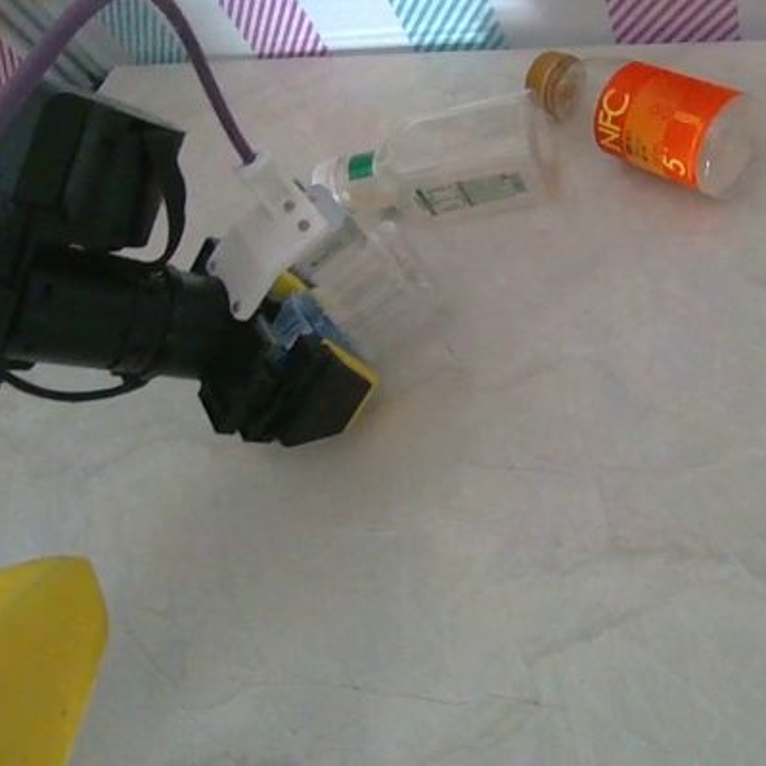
Query: Fingertips to the orange-labelled bottle: how far?
a. 10.3 cm b. 19.3 cm c. 36.2 cm
Result: c
